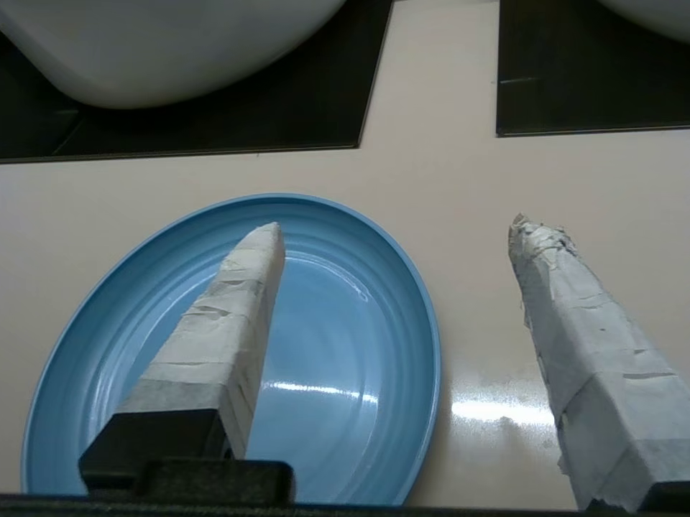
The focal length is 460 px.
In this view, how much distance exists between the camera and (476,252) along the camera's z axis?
236 millimetres

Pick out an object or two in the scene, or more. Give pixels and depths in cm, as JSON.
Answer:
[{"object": "dish", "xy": [333, 337], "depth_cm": 23.0}]

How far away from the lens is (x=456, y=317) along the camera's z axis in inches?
8.70

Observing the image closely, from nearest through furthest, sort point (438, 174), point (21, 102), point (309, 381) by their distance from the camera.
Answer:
point (309, 381) → point (438, 174) → point (21, 102)

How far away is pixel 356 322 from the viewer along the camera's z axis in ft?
0.758

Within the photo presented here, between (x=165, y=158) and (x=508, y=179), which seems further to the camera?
(x=165, y=158)

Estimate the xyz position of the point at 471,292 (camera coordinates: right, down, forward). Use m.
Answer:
(0.062, 0.017, 0.225)

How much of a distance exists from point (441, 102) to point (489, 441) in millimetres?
209

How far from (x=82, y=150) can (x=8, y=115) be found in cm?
12.8

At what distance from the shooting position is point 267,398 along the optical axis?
0.732ft

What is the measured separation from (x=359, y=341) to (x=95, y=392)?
5.52 inches

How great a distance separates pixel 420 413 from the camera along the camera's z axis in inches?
7.23

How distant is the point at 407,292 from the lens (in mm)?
216

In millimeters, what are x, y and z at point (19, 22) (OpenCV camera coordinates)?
(-205, -149, 302)

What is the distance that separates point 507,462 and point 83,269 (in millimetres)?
274

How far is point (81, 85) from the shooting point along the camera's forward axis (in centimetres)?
34.7

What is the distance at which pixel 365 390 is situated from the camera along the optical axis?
21.2cm

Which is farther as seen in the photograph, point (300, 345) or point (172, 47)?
point (172, 47)
